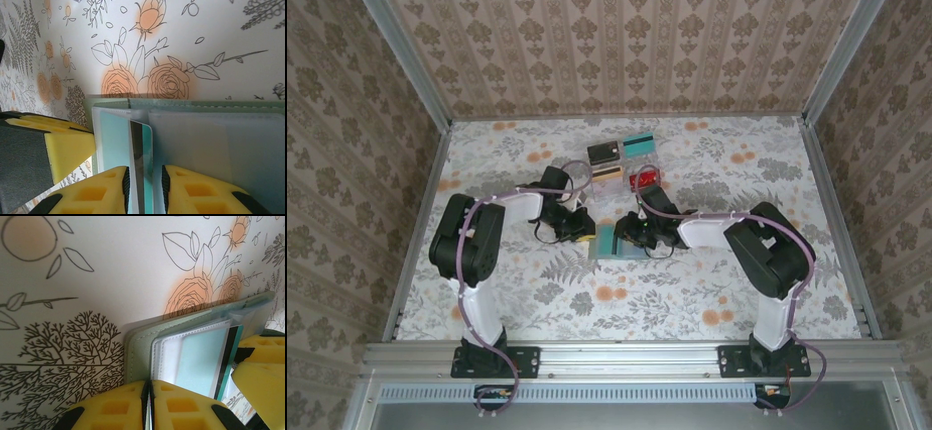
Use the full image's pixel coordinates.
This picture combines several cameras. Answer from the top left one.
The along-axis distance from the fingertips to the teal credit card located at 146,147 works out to 0.6 centimeters.
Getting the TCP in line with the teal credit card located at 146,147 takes 0.0 centimeters to the right and 1.2 centimeters up.
